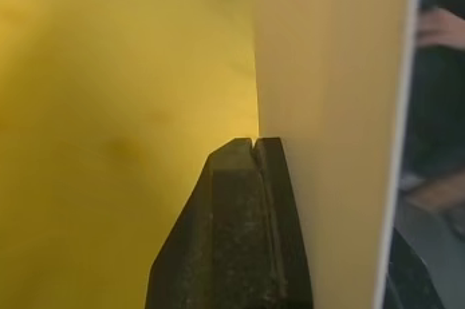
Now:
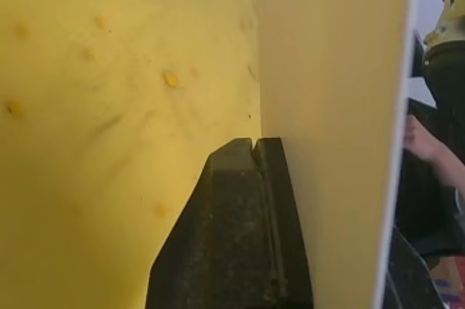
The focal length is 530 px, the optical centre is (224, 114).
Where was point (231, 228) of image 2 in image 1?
on the gripper
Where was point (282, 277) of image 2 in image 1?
on the gripper
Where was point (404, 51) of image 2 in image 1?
on the gripper
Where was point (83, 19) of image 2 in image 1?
out of view
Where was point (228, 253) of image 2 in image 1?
on the gripper
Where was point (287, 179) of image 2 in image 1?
on the gripper
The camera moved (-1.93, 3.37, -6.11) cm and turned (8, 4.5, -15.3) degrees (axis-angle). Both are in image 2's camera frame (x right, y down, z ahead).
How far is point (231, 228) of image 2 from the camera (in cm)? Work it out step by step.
In image 1: it moves with the camera, so can't triangulate
Depth by eye: about 6.5 cm
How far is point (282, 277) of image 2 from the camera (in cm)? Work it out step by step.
In image 1: it moves with the camera, so can't triangulate
Depth by eye: about 6.0 cm
